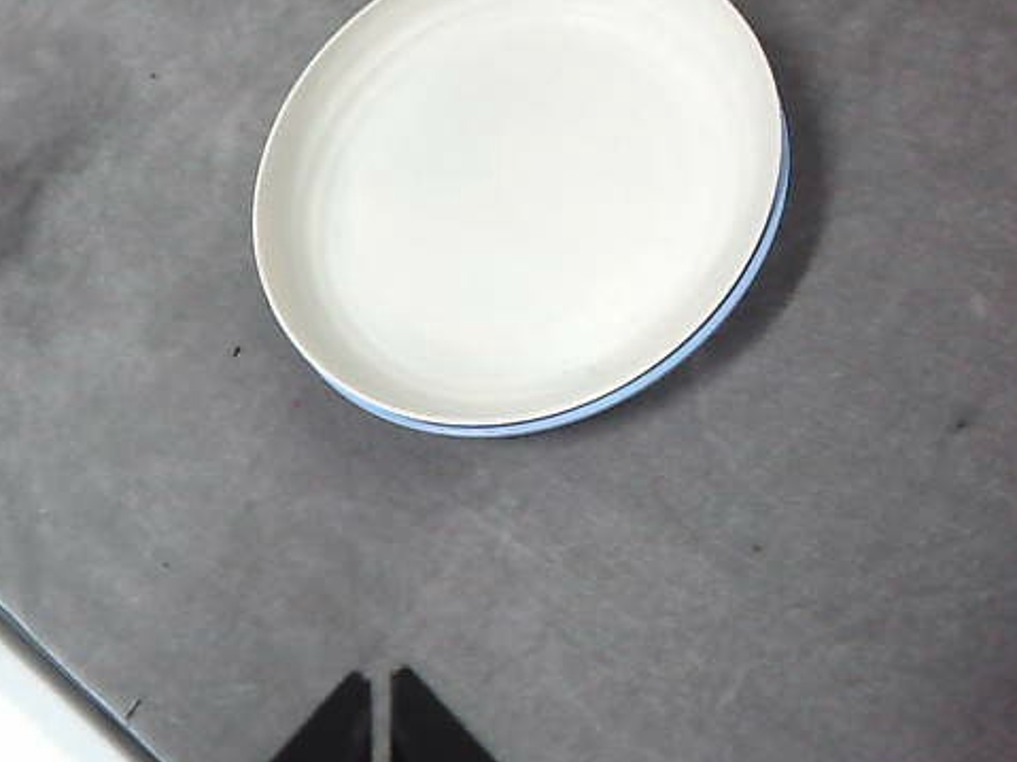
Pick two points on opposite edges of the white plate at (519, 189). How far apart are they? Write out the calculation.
Physical size ≈ 20.6 cm
Edge pixels: (253, 201), (784, 201)
Apparent size = 784 - 253 = 531 px
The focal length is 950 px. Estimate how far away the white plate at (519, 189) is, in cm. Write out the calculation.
Distance from the camera = focal length × physical size / apparent size = 950 × 20.6 / 531 = 36.9 cm
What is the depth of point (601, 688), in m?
0.321
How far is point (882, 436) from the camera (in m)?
0.314
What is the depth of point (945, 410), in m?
0.309
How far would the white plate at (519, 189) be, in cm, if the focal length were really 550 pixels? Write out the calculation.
Distance from the camera = focal length × physical size / apparent size = 550 × 20.6 / 531 = 21.3 cm
